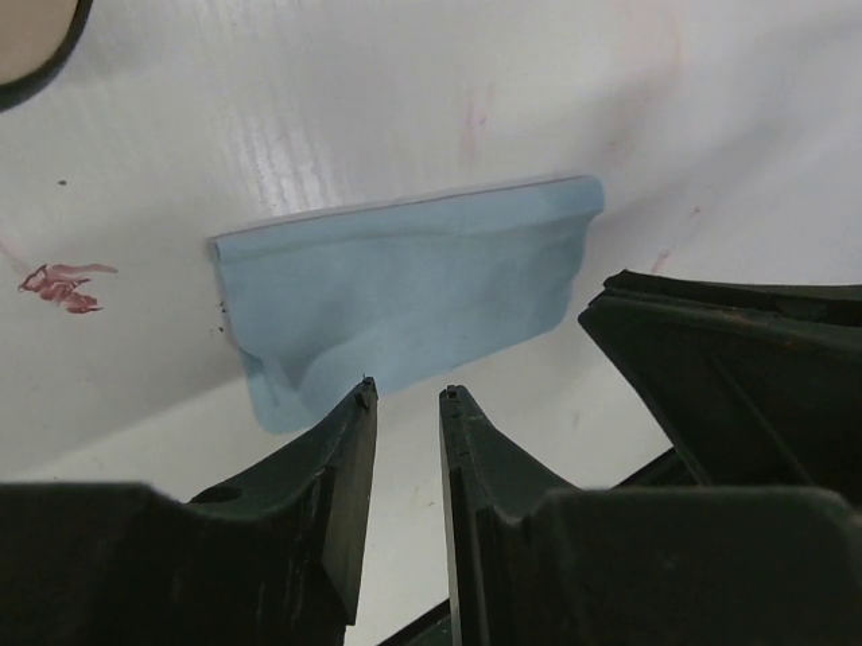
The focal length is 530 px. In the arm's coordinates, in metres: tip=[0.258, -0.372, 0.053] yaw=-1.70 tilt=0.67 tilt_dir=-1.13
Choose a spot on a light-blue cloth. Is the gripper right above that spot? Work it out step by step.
Light-blue cloth: at (406, 292)
Where the gripper would land: (357, 342)
Gap right in the picture ≈ 0.019 m
Gap up in the picture ≈ 0.012 m
Picture right, in the arm's axes = (cos(yaw), sin(yaw)) = (cos(-1.70), sin(-1.70)) = (-0.129, -0.992)
Picture up, in the arm's axes = (-sin(yaw), cos(yaw)) = (0.992, -0.129)
Move = gap right * picture right + gap up * picture up = 0.019 * (-0.129, -0.992) + 0.012 * (0.992, -0.129) = (0.009, -0.020) m
Goal = tip + move = (0.258, -0.372) + (0.009, -0.020) = (0.267, -0.392) m
Length of the move = sqrt(0.009^2 + (-0.020)^2) = 0.022 m
Lined up (within 0.02 m)? 0.022 >= 0.02, so no
